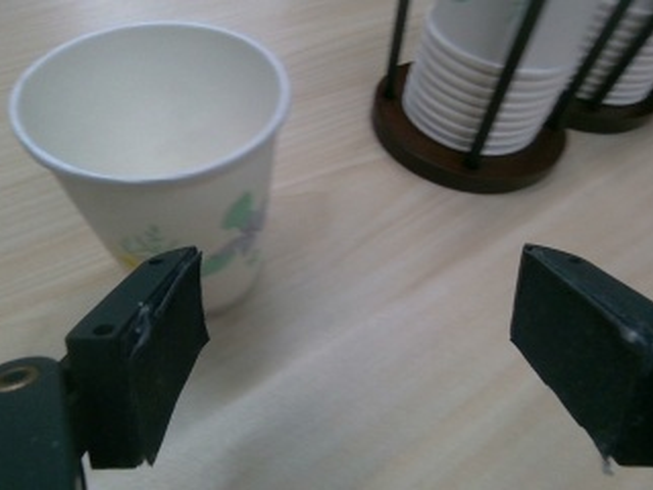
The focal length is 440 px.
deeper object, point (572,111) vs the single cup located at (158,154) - point (572,111)
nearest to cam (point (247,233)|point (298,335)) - point (247,233)
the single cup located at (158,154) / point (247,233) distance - 5.5cm
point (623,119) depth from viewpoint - 25.8cm
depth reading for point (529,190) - 22.8cm
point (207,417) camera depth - 14.5cm
